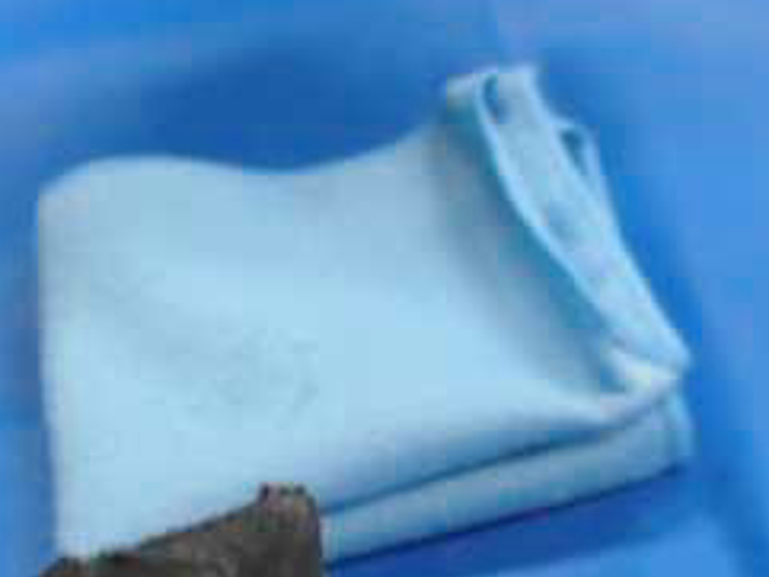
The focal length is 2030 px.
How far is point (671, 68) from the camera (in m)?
0.602
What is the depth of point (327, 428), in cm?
45.8
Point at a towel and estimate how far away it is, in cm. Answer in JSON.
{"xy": [413, 329], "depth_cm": 48.7}
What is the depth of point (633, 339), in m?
0.464
